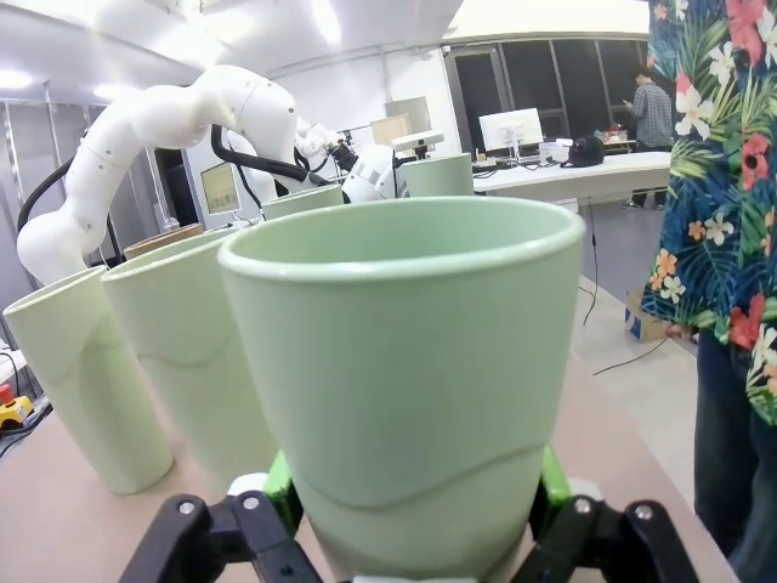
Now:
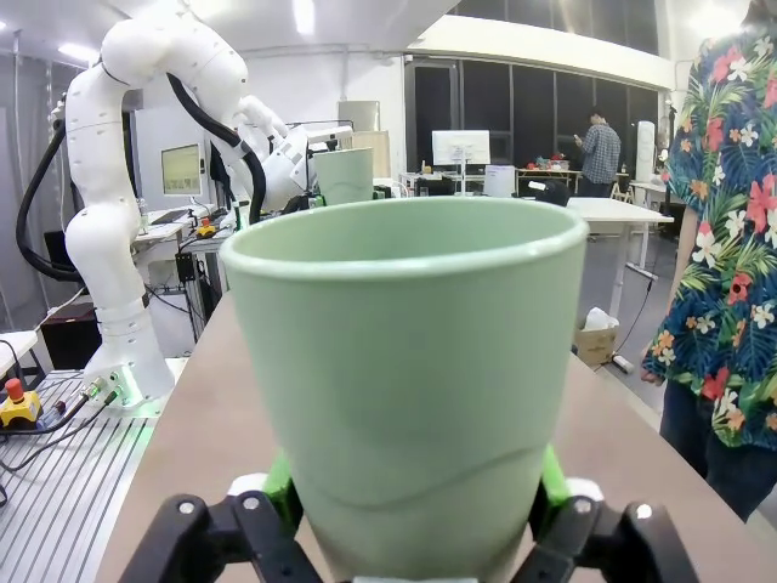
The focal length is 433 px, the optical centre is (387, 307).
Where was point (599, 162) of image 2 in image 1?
[652, 124]
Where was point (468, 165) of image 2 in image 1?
[521, 147]
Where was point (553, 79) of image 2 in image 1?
[595, 48]
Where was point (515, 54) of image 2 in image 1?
[552, 29]
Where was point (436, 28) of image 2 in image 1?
[463, 14]
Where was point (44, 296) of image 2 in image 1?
hidden
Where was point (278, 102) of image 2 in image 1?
[323, 112]
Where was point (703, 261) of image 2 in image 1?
[690, 132]
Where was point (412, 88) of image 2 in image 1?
[455, 78]
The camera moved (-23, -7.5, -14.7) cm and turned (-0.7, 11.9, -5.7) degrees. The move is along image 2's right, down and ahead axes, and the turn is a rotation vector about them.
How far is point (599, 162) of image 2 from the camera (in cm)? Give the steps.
In image 1: (652, 124)
Lens distortion: too large to triangulate
Depth by eye ~ 412.6 cm
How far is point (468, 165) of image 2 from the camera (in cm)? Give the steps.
In image 1: (521, 147)
Lens distortion: too large to triangulate
Depth by eye ~ 514.1 cm
